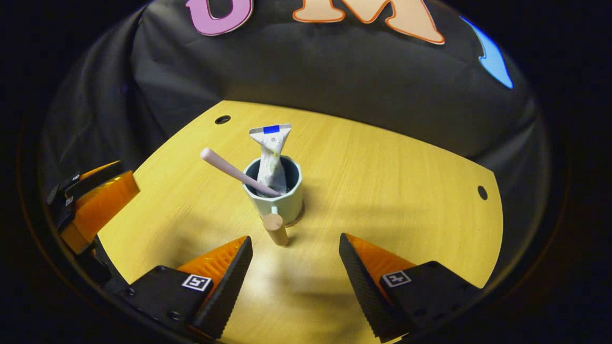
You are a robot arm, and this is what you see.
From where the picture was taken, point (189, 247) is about 27 centimetres away.
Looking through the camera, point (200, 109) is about 55 centimetres away.
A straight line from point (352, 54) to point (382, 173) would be 36 centimetres long.
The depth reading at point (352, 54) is 32 centimetres.
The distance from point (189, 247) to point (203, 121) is 53 centimetres.
